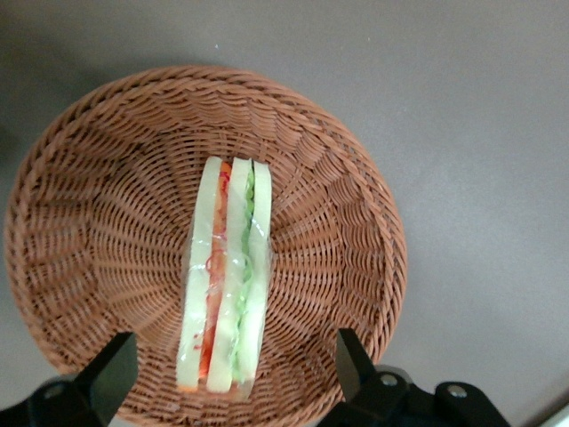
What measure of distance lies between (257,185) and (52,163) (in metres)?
0.143

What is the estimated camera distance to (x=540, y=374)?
330 mm

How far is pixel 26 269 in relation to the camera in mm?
257

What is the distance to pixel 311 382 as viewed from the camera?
0.943 ft

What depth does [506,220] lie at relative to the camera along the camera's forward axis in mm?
293

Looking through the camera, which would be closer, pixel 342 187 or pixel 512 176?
pixel 342 187

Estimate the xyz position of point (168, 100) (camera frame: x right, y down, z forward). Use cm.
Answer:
(-7.9, -7.9, 23.0)

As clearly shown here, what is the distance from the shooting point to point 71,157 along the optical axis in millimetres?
245

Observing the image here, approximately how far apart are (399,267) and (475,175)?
0.367 feet

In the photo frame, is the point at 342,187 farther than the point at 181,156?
No

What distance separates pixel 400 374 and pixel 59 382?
0.106 meters

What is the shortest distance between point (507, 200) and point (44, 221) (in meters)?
0.371

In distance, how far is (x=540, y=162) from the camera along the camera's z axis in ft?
0.922

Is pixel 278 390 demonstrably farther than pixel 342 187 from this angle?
Yes

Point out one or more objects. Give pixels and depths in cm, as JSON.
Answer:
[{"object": "pale triangular wedge sandwich", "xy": [224, 286], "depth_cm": 20.3}]

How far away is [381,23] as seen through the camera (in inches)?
10.15

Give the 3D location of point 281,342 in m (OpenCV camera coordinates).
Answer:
(-0.005, 0.113, 0.310)

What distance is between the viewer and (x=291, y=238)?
28.1 centimetres
